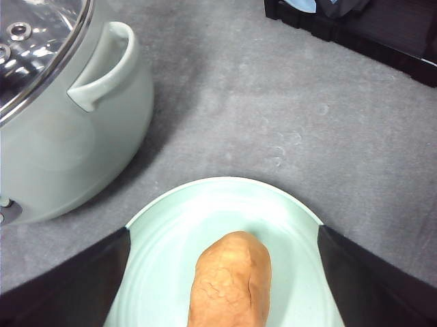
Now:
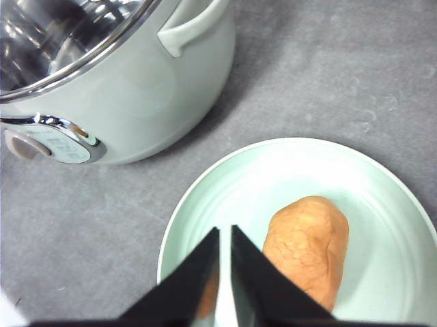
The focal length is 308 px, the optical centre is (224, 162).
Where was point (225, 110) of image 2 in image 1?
[150, 154]
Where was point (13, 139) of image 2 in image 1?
out of view
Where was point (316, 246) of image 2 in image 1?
[239, 281]
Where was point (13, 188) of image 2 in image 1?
out of view
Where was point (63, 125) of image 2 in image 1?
out of view
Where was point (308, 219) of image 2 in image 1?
[230, 256]
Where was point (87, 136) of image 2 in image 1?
[1, 198]
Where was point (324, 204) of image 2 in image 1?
[244, 239]
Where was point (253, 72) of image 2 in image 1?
[174, 117]
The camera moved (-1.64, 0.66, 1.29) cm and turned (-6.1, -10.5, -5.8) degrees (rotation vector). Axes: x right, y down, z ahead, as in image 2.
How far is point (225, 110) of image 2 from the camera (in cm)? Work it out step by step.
Match in image 1: (150, 154)
Lens distortion: small
With the camera's turn undone = (150, 154) rotated by (6.1, 10.5, 5.8) degrees = (210, 117)
Shift in x = 210 - 225 = -15 px
Pixels from centre = 210 - 224 = -14 px
Depth = (focal length * move right - pixels from centre * move ahead) / shift = (308 * (-1.64) - (-14) * 1.29) / (-15) = (-505.12 - (-18.06)) / (-15) = -487.06 / (-15) = 32.5 cm
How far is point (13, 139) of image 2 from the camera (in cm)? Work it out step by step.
Match in image 1: out of view, so can't triangulate
Depth by eye ≈ 25.5 cm
